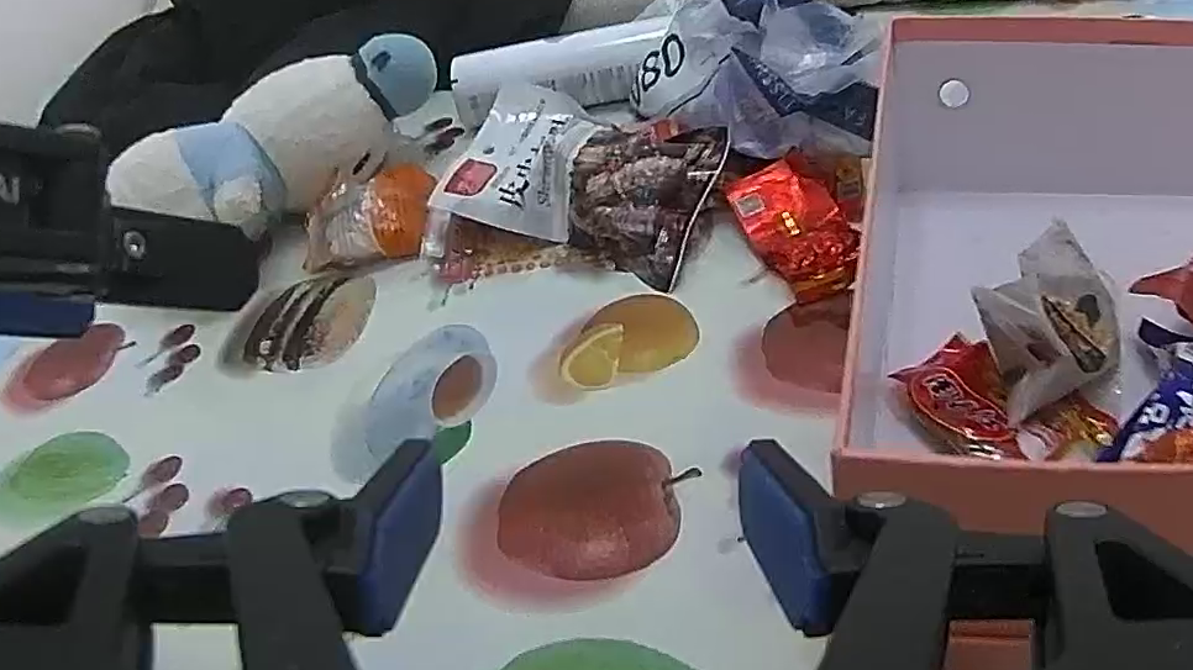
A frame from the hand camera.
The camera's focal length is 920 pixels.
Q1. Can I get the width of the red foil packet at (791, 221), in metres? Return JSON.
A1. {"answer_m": 0.057}

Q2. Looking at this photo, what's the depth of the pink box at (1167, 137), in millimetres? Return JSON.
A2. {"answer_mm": 467}

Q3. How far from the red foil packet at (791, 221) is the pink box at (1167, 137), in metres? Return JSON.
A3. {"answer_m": 0.241}

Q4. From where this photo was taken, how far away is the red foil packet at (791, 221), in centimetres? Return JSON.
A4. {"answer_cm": 52.7}

